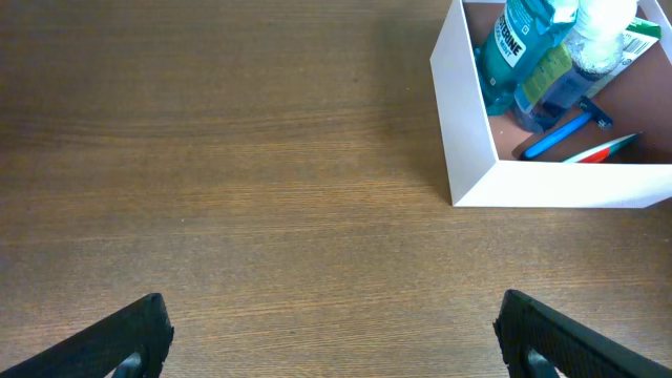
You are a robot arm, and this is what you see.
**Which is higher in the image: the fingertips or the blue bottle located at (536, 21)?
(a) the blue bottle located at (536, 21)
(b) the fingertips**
(a)

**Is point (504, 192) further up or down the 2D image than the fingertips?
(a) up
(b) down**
(a)

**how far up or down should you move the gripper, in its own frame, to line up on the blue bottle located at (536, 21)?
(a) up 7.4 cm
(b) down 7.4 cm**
(a)

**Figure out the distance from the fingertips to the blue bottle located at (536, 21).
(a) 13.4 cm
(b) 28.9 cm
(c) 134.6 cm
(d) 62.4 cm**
(b)

